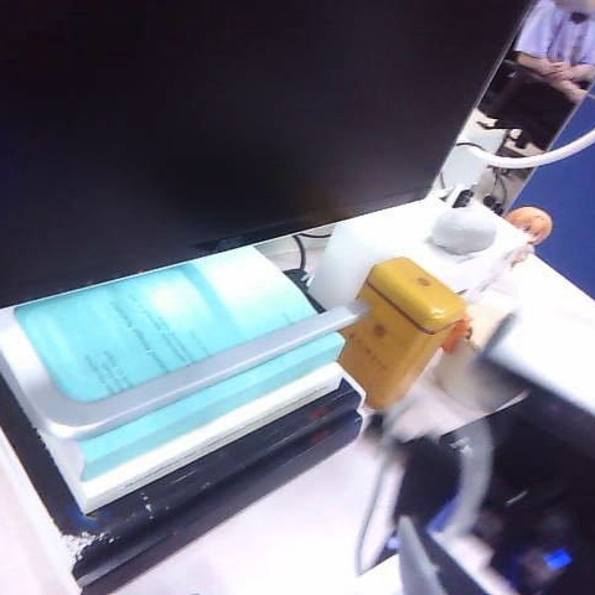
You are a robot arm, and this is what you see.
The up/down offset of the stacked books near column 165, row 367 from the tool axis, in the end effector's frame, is 0.164 meters down.
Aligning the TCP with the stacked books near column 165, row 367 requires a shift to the left.
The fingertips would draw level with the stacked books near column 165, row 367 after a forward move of 0.271 meters.
